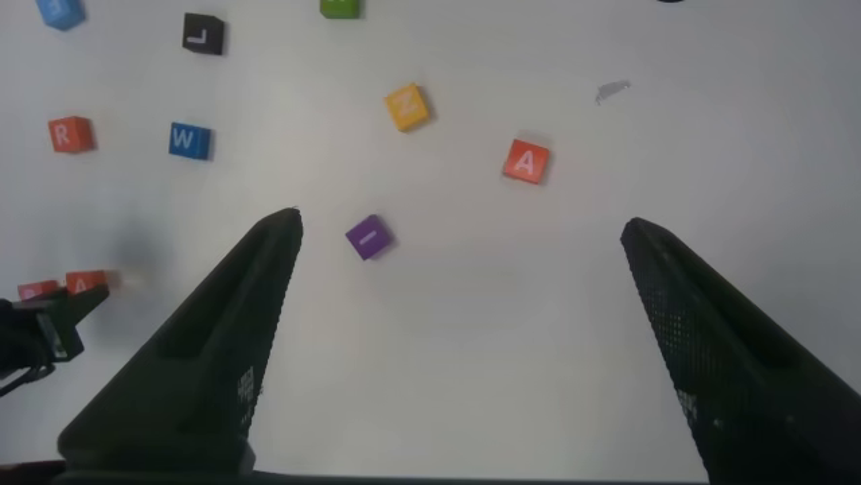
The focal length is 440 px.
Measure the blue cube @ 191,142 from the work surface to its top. around 16 mm
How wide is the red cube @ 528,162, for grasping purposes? around 29 mm
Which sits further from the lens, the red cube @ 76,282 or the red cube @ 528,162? the red cube @ 76,282
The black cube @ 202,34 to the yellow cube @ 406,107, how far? around 194 mm
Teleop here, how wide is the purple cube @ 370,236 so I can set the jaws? around 32 mm
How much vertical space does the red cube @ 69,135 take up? around 15 mm
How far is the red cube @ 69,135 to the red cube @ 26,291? around 169 mm
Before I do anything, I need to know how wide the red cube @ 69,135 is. around 35 mm
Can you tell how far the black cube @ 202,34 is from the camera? around 380 mm
